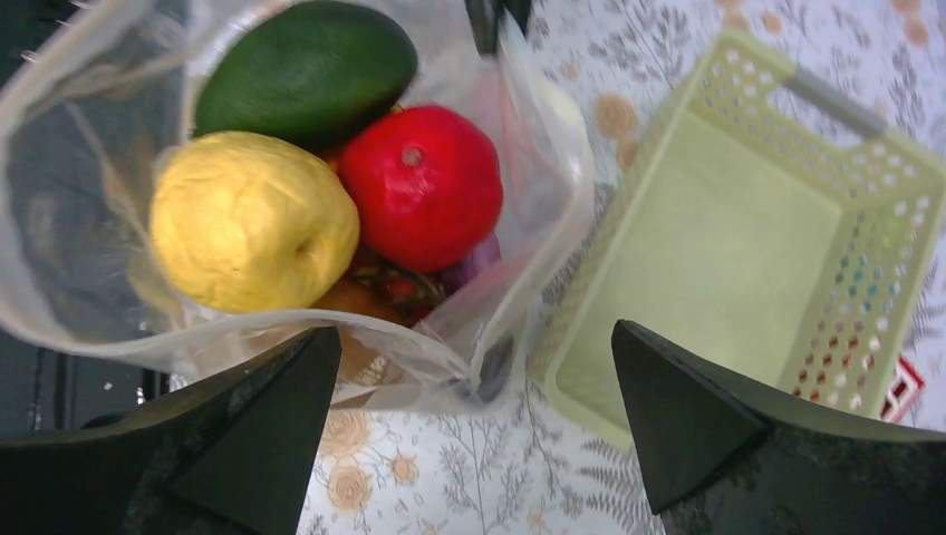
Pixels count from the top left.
Input: In the real world, how wide is the red fruit at (418, 164)?
(A) 6.4 centimetres
(B) 3.9 centimetres
(C) 2.4 centimetres
(D) 10.5 centimetres
Output: A
Input: How far into the scene is the basket, counting from the camera?
(A) 40.5 centimetres
(B) 59.7 centimetres
(C) 87.9 centimetres
Output: A
Input: Please tell me the depth of the dark green fruit at (310, 78) as seen from the camera.
(A) 18.7 centimetres
(B) 10.1 centimetres
(C) 2.9 centimetres
(D) 5.4 centimetres
Output: A
